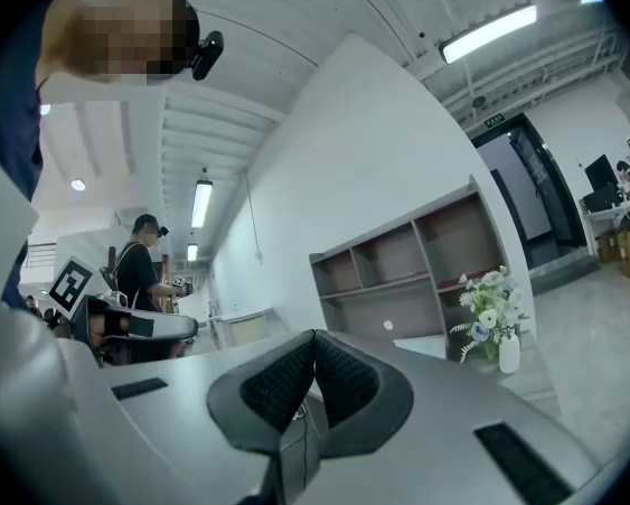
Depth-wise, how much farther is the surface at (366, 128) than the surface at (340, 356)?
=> It's 53.3 centimetres farther away.
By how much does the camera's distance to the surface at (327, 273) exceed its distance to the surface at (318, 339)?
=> It's 66.6 centimetres farther away.
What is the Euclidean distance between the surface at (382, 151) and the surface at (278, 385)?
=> Around 74.6 centimetres.
